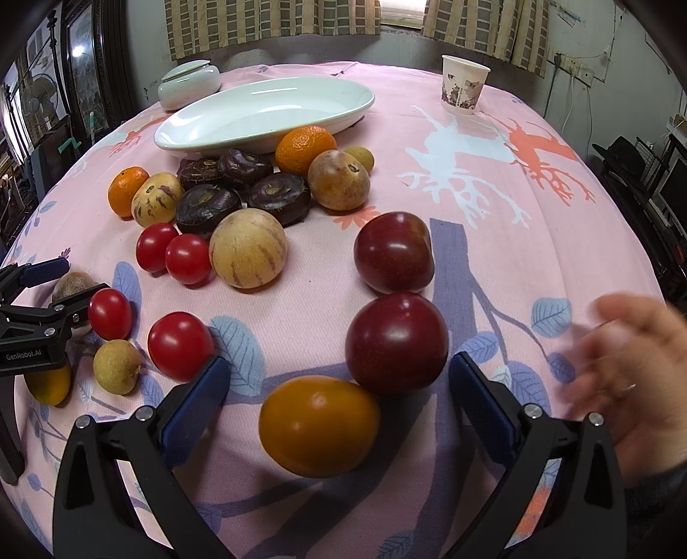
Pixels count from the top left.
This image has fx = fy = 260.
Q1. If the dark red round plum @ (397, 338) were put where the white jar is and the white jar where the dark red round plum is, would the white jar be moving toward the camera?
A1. yes

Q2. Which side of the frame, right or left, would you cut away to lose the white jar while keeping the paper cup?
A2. left

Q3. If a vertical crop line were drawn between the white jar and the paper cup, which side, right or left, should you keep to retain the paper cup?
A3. right

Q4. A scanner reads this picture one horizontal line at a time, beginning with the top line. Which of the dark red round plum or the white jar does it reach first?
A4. the white jar

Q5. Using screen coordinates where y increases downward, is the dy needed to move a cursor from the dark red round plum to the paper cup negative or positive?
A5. negative

